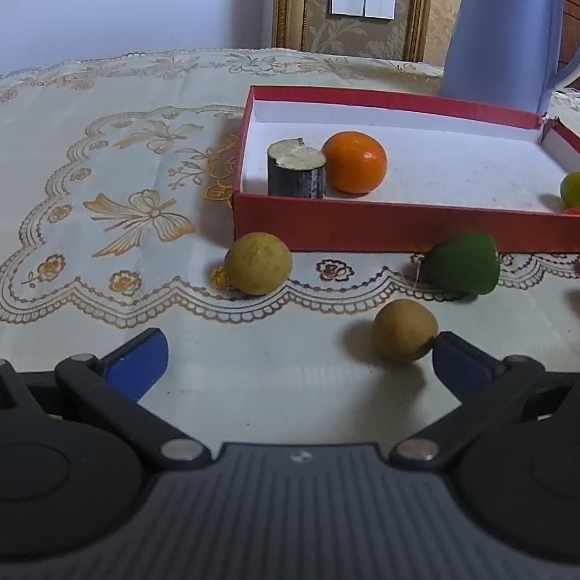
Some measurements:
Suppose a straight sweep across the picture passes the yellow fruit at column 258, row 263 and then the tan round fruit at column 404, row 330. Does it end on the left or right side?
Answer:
right
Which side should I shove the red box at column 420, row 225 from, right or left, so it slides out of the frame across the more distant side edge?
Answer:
right
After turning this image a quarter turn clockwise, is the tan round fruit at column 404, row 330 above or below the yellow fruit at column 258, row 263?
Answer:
below
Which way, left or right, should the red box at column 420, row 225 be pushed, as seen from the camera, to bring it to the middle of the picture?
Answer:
left
